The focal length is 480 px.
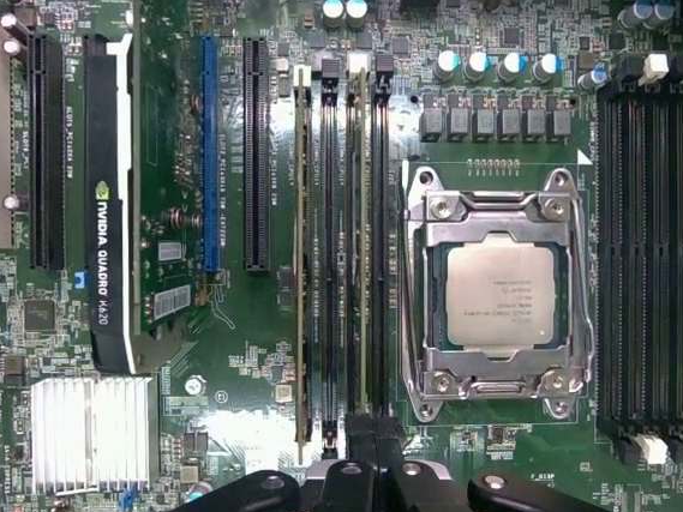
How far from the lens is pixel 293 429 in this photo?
0.19 m

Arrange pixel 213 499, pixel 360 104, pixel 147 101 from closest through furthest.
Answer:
1. pixel 213 499
2. pixel 147 101
3. pixel 360 104

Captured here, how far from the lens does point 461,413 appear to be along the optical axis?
0.19 m

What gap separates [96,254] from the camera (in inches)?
4.72

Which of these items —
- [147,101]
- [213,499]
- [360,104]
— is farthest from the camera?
[360,104]

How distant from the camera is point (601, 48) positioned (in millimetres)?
195

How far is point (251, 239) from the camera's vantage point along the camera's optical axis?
18.5 cm

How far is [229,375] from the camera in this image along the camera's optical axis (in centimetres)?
19.0

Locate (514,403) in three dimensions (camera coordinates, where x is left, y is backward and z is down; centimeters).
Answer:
(-7.1, -19.5, 6.1)

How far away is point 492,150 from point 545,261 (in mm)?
50

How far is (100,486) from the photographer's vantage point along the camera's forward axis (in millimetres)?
184

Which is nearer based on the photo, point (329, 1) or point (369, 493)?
point (369, 493)

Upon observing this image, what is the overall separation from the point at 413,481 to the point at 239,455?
0.335 ft

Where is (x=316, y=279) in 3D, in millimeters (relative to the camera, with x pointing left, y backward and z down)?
(10, -190, 10)

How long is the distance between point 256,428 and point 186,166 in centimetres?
10.6

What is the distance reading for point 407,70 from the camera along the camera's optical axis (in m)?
0.19

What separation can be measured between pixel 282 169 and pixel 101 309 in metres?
0.09

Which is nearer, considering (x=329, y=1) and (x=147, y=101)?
(x=147, y=101)

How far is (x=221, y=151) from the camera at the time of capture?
7.46 inches

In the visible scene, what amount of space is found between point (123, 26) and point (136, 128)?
0.316ft

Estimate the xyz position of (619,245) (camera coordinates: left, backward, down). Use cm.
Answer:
(-11.4, -19.3, -0.4)

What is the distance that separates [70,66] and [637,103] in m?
0.23

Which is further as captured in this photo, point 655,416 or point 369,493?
point 655,416
